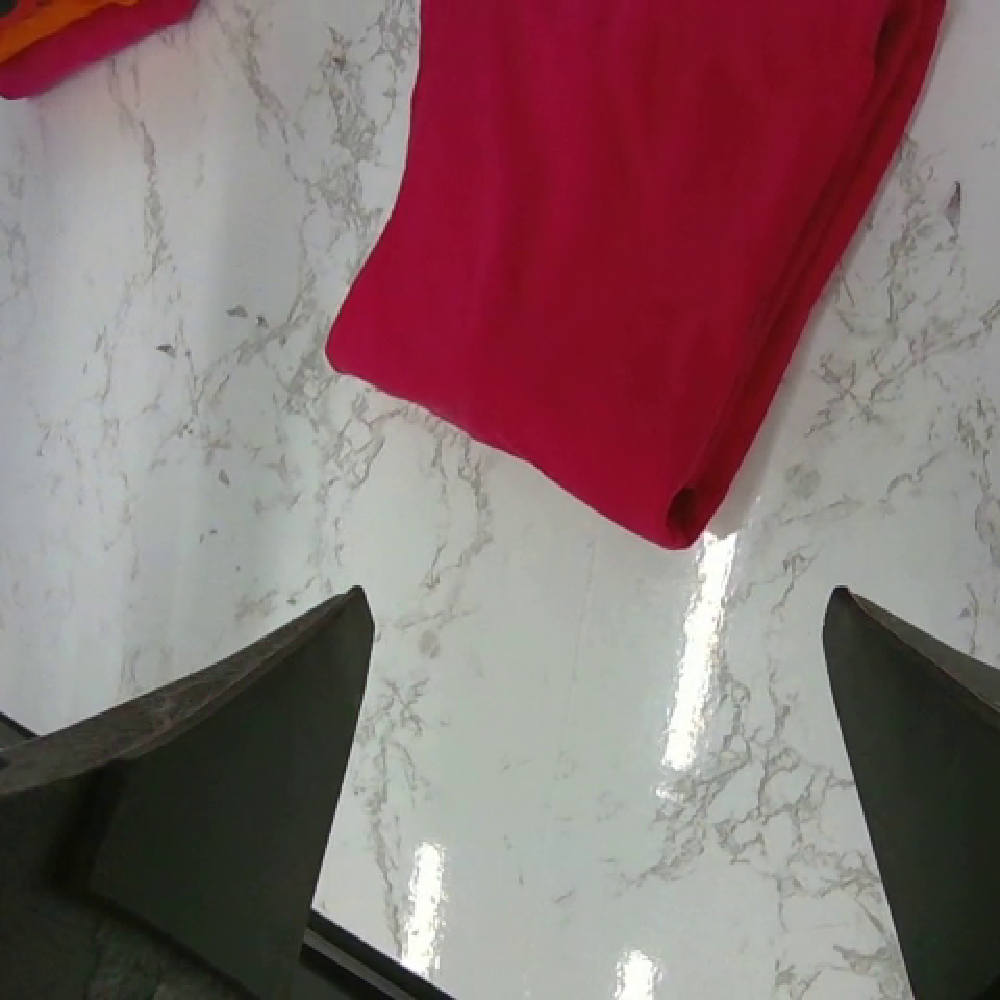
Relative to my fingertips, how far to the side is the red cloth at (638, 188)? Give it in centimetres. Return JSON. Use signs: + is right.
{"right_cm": 1.5}

